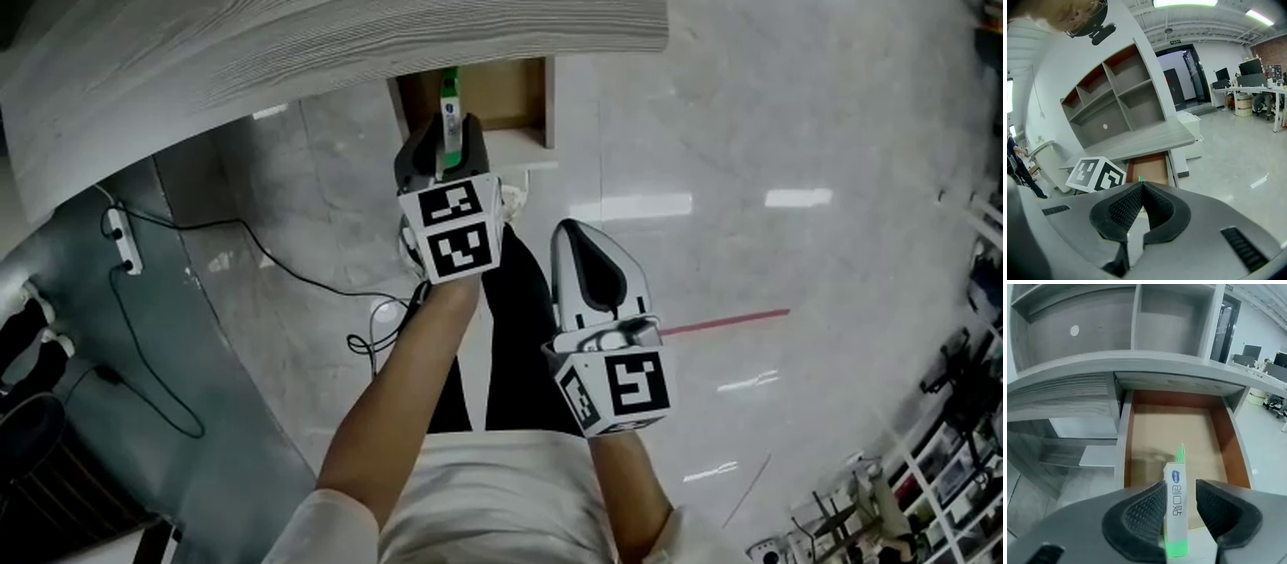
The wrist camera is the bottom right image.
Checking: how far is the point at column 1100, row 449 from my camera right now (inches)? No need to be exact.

24 in

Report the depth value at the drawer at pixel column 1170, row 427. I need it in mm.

225 mm

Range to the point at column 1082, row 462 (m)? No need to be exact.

0.54 m

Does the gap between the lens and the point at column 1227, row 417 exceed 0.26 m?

no

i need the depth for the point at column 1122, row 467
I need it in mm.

133 mm

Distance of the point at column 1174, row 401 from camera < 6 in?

no

